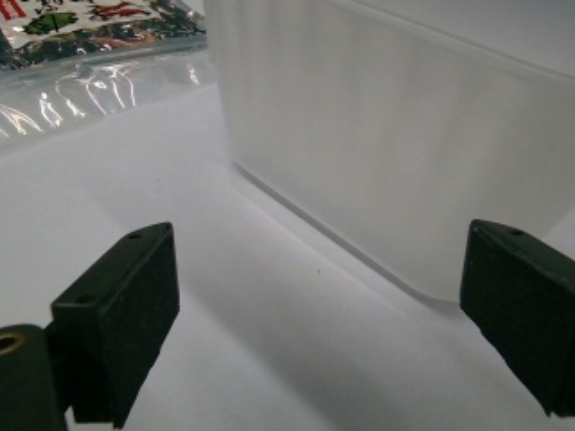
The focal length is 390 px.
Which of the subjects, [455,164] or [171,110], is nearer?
[455,164]

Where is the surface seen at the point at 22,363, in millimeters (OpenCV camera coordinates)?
(-35, 20, 51)

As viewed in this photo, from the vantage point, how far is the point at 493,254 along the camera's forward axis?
8.3cm

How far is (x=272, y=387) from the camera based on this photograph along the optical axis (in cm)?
12.3

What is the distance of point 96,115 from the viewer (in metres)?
0.217

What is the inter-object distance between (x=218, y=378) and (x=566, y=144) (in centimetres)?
11.2

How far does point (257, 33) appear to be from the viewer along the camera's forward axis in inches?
4.77

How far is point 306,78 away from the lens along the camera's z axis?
0.117 m

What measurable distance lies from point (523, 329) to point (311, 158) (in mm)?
85

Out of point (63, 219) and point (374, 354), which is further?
point (63, 219)

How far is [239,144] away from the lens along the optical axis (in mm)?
171

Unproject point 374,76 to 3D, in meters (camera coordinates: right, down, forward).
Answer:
(0.022, -0.035, 0.099)

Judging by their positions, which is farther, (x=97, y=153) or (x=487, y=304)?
(x=97, y=153)

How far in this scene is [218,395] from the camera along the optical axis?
0.120 m

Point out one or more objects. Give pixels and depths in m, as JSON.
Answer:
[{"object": "tub", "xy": [446, 135], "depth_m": 0.094}, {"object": "packet", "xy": [69, 54], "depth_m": 0.238}]

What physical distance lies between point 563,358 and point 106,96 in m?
0.245

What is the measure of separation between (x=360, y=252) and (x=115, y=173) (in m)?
0.120

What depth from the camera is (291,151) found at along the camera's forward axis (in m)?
0.145
